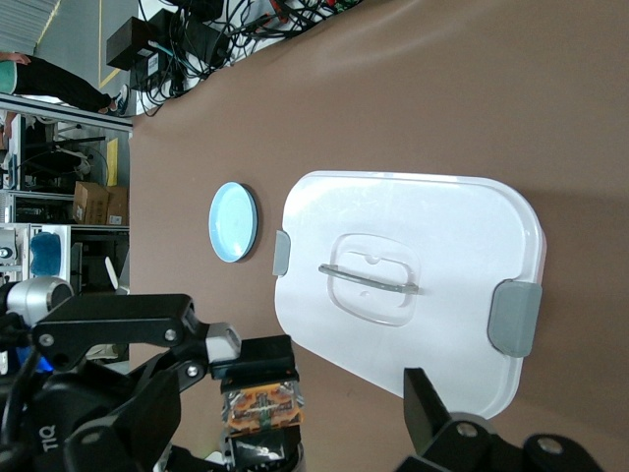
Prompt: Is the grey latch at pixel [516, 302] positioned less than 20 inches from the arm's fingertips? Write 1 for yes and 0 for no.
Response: 1

